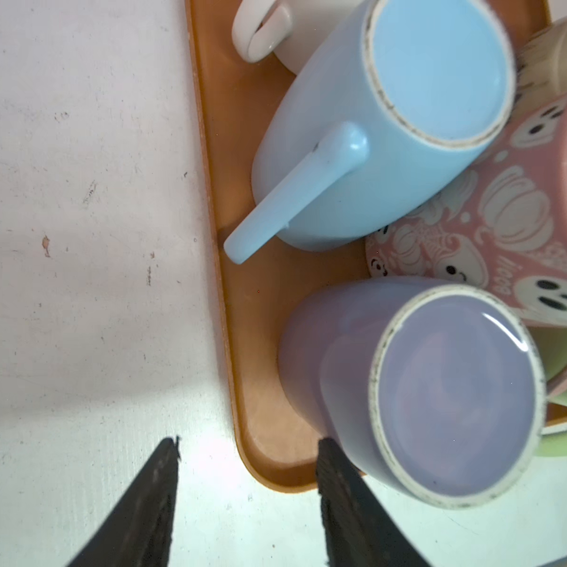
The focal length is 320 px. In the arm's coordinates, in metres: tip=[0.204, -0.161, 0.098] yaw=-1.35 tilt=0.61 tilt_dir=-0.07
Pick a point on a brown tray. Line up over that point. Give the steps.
Brown tray: at (264, 286)
Spot straight below the gripper: (211, 392)
Offset right in the picture ≈ 0.031 m
Offset up in the picture ≈ 0.058 m
Picture right, in the arm's axes = (cos(yaw), sin(yaw)) = (cos(-1.35), sin(-1.35)) = (0.219, -0.976)
Picture up, in the arm's axes = (-sin(yaw), cos(yaw)) = (0.976, 0.219)
Move = offset right * picture right + offset up * picture up = 0.031 * (0.219, -0.976) + 0.058 * (0.976, 0.219) = (0.063, -0.018) m
Target = tip + move = (0.204, -0.161) + (0.063, -0.018) = (0.267, -0.179) m
Length of the move = sqrt(0.063^2 + (-0.018)^2) = 0.066 m
Lined up before moving (within 0.02 m)? 0.066 >= 0.02, so no
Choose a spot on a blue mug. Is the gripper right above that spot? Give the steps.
Blue mug: at (397, 105)
Spot straight below the gripper: (211, 392)
Offset right in the picture ≈ 0.045 m
Offset up in the picture ≈ 0.100 m
Picture right, in the arm's axes = (cos(yaw), sin(yaw)) = (cos(-1.35), sin(-1.35)) = (0.219, -0.976)
Picture up, in the arm's axes = (-sin(yaw), cos(yaw)) = (0.976, 0.219)
Move = offset right * picture right + offset up * picture up = 0.045 * (0.219, -0.976) + 0.100 * (0.976, 0.219) = (0.107, -0.022) m
Target = tip + move = (0.204, -0.161) + (0.107, -0.022) = (0.311, -0.183) m
Length of the move = sqrt(0.107^2 + (-0.022)^2) = 0.109 m
Lined up (within 0.02 m)? 0.109 >= 0.02, so no
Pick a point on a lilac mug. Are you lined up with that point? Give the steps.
Lilac mug: at (412, 371)
Spot straight below the gripper: (211, 392)
Offset right in the picture ≈ 0.062 m
Offset up in the picture ≈ 0.022 m
Picture right, in the arm's axes = (cos(yaw), sin(yaw)) = (cos(-1.35), sin(-1.35)) = (0.219, -0.976)
Picture up, in the arm's axes = (-sin(yaw), cos(yaw)) = (0.976, 0.219)
Move = offset right * picture right + offset up * picture up = 0.062 * (0.219, -0.976) + 0.022 * (0.976, 0.219) = (0.035, -0.056) m
Target = tip + move = (0.204, -0.161) + (0.035, -0.056) = (0.239, -0.217) m
Length of the move = sqrt(0.035^2 + (-0.056)^2) = 0.066 m
Lined up (within 0.02 m)? 0.066 >= 0.02, so no
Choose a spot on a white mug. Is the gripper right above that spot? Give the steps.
White mug: at (299, 24)
Spot straight below the gripper: (211, 392)
Offset right in the picture ≈ 0.043 m
Offset up in the picture ≈ 0.191 m
Picture right, in the arm's axes = (cos(yaw), sin(yaw)) = (cos(-1.35), sin(-1.35)) = (0.219, -0.976)
Picture up, in the arm's axes = (-sin(yaw), cos(yaw)) = (0.976, 0.219)
Move = offset right * picture right + offset up * picture up = 0.043 * (0.219, -0.976) + 0.191 * (0.976, 0.219) = (0.196, 0.000) m
Target = tip + move = (0.204, -0.161) + (0.196, 0.000) = (0.400, -0.161) m
Length of the move = sqrt(0.196^2 + 0.000^2) = 0.196 m
Lined up (within 0.02 m)? 0.196 >= 0.02, so no
